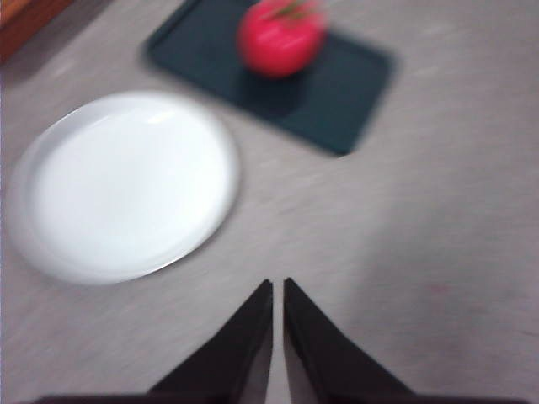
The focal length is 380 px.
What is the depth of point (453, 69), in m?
0.48
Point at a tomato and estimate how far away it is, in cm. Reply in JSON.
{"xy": [281, 34], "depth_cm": 38.2}
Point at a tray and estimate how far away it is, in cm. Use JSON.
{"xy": [336, 100], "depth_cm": 43.2}
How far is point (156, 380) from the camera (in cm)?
29.2
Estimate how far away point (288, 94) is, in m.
0.43
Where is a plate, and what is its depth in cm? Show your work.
Pixel: (126, 184)
Edge pixels: (16, 246), (227, 129)
Apparent size = √((227 - 16)² + (246 - 129)²) = 241 px
Actual size ≈ 21.9 cm
Distance from the camera = focal length · actual size / apparent size = 380 · 21.9 / 241 = 34.5 cm
